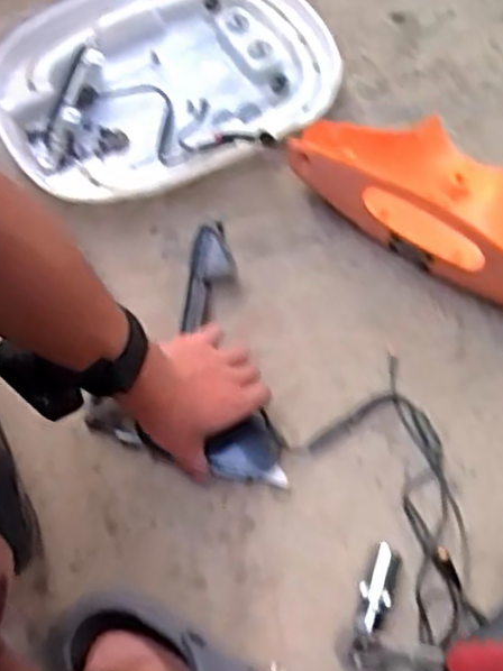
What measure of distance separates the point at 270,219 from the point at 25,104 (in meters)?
0.279

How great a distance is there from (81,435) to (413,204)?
35.6cm

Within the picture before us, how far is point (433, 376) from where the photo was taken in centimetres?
71.8

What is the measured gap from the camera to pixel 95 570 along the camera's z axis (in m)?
0.671

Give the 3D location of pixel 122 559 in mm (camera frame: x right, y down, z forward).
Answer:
(-107, 185, 676)

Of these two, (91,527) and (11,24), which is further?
(11,24)

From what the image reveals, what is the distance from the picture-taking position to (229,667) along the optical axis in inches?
23.61

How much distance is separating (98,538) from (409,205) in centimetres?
39.2

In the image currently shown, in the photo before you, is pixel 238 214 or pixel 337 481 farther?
pixel 238 214

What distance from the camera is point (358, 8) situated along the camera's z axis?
85.9 centimetres

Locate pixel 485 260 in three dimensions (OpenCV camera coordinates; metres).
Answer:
(0.204, -0.066, 0.672)

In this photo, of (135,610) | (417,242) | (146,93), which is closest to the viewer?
(135,610)

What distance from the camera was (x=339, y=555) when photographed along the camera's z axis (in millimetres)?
667

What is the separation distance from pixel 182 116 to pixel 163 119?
0.026 meters

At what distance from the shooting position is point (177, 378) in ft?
1.958

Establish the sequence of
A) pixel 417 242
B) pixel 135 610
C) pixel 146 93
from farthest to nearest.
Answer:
pixel 146 93, pixel 417 242, pixel 135 610

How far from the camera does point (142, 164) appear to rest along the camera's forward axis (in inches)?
29.90

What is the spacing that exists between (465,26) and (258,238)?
36.3cm

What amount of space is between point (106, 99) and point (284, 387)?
351 mm

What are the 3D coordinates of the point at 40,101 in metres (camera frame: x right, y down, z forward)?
(-0.217, -0.242, 0.781)

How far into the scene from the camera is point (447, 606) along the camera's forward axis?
0.647 m

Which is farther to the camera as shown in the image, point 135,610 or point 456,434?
point 456,434

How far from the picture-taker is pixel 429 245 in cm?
70.1
